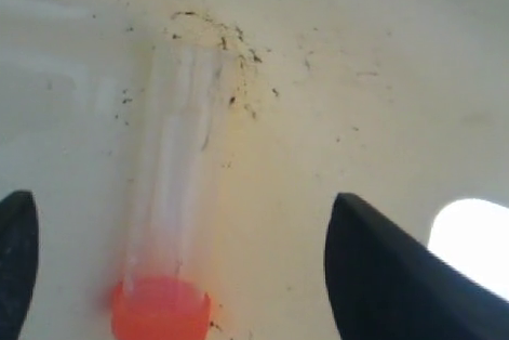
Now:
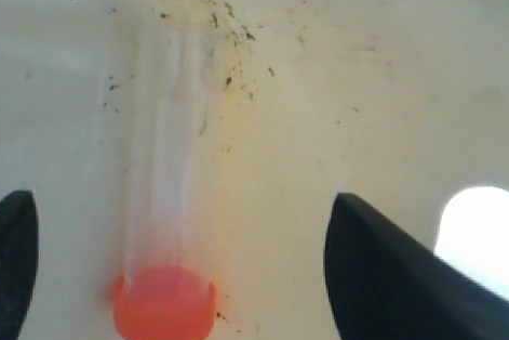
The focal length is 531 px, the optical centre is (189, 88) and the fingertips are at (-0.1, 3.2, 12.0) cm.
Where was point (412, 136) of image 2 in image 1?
[409, 153]
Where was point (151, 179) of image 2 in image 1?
[155, 190]
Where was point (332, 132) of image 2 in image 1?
[331, 149]
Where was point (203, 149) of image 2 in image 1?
[205, 164]
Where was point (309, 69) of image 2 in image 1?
[313, 91]
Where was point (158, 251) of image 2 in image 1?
[158, 258]
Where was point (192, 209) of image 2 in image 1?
[192, 220]
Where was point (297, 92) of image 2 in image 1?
[300, 112]
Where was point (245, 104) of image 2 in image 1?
[248, 122]
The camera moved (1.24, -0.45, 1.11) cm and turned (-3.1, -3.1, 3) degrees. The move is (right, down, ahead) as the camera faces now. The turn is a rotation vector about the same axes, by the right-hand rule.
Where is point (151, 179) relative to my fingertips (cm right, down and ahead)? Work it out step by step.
In image 1: (155, 190)
Lens distortion: small
Without the rotation = (155, 190) rotated by (3.1, 3.1, -3) degrees = (189, 161)
Disparity in x = 189 − 151 = 38 px
Pixels from centre = 189 − 189 = 0 px
Depth = (focal length × move right − pixels from centre × move ahead) / disparity = (531 × 1.24 − 0 × 1.11) / 38 = (658.44 − 0) / 38 = 658.44 / 38 = 17.3 cm
Right of the camera = (x − centre x) × depth / focal length = (151 − 189) × 17.3 / 531 = -1.2 cm
Down from the camera = (y − centre y) × depth / focal length = (179 − 88) × 17.3 / 531 = 3.0 cm
Offset = (right, down, depth) − fingertips = (-1.2, 3.0, 17.3) − (-0.1, 3.2, 12.0) = (-1.1, -0.2, 5.3) cm
Would closing now pinch that exact spot? no
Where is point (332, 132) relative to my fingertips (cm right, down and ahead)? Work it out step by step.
In image 1: (331, 149)
Lens distortion: small
Without the rotation = (331, 149) rotated by (3.1, 3.1, -3) degrees = (364, 112)
Disparity in x = 364 − 332 = 32 px
Pixels from centre = 364 − 189 = 175 px
Depth = (focal length × move right − pixels from centre × move ahead) / disparity = (531 × 1.24 − 175 × 1.11) / 32 = (658.44 − 194.25) / 32 = 464.19 / 32 = 14.5 cm
Right of the camera = (x − centre x) × depth / focal length = (332 − 189) × 14.5 / 531 = 3.9 cm
Down from the camera = (y − centre y) × depth / focal length = (132 − 88) × 14.5 / 531 = 1.2 cm
Offset = (right, down, depth) − fingertips = (3.9, 1.2, 14.5) − (-0.1, 3.2, 12.0) = (4.0, -2.0, 2.5) cm
Would closing now pinch that exact spot? no
